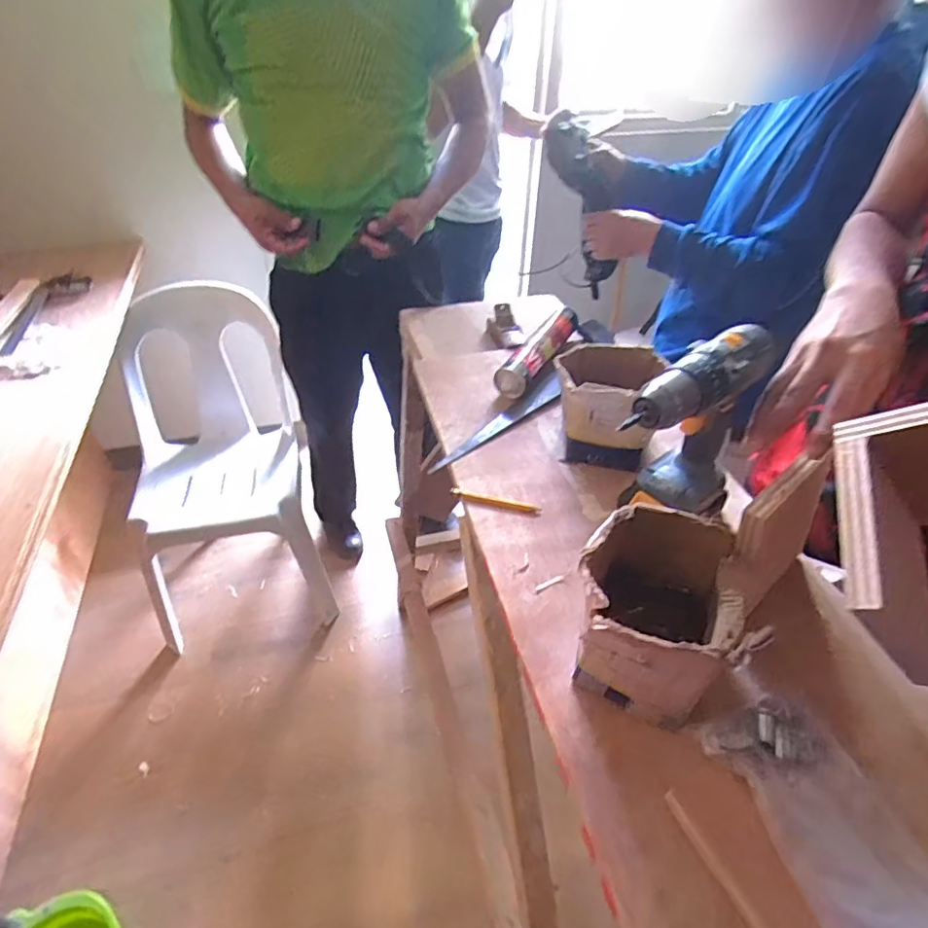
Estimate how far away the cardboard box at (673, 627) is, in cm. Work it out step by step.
Endpoints: (672, 510), (672, 725)
Physical span ≈ 18.1 cm
Apparent span = 725 - 510 = 215 px
Focal length ≈ 550 px
Distance = focal length × physical span / apparent span = 550 × 18.1 / 215 = 46.3 cm
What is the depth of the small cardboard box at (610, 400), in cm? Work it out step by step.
Endpoints: (611, 344), (611, 468)
Physical span ≈ 15.7 cm
Apparent span = 468 - 344 = 124 px
Distance = focal length × physical span / apparent span = 550 × 15.7 / 124 = 69.6 cm
